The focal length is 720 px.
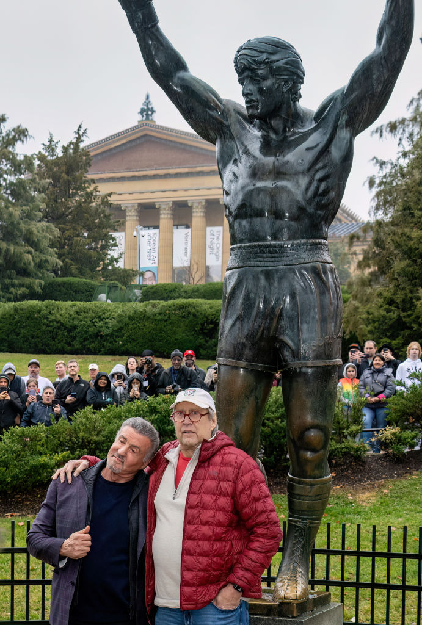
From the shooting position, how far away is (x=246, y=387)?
329 cm

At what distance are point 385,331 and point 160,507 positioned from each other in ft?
45.5

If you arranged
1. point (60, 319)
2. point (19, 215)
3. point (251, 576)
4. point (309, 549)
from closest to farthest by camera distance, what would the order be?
1. point (251, 576)
2. point (309, 549)
3. point (60, 319)
4. point (19, 215)

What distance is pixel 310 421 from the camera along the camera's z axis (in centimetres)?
323

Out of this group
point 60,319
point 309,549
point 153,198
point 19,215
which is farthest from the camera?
point 153,198

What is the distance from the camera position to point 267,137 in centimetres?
338

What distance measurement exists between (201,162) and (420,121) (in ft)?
121

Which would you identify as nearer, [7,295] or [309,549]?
[309,549]

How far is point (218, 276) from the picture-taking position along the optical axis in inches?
1900

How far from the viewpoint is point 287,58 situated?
127 inches

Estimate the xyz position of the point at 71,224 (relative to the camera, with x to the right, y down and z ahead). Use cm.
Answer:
(-670, -423, 3447)

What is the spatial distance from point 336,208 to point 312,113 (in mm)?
474

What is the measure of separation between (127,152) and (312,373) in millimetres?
55324

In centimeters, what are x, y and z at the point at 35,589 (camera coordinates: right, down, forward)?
(-155, 244, 634)

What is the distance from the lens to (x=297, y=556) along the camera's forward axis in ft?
10.5

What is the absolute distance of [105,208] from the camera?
35594mm

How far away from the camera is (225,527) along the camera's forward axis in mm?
2713

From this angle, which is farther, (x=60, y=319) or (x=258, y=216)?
(x=60, y=319)

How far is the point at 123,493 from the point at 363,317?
563 inches

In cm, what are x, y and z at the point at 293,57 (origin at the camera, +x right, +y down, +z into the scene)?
(37, -115, 325)

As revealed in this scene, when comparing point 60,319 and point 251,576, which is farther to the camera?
point 60,319

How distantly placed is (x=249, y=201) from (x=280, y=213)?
0.16 m

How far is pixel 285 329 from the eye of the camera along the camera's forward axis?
3.23 meters
